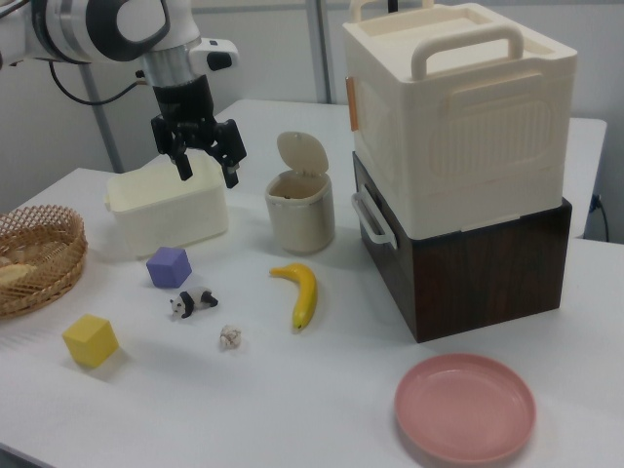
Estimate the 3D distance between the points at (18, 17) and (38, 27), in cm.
2.5
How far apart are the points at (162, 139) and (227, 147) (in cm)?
12.6
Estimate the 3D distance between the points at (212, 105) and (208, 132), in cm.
3.8
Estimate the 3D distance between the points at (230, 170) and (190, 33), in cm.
19.6
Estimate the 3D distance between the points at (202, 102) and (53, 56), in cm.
19.3
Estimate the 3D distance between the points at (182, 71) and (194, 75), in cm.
1.7
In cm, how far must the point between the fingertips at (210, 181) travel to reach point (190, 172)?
4.5
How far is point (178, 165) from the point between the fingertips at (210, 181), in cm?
5.4
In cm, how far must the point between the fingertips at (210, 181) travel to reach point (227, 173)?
5.6
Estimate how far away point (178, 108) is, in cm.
80.6
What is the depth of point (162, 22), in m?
0.71
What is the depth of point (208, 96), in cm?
82.5
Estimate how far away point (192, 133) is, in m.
0.84
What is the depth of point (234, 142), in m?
0.83
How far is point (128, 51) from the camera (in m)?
0.69
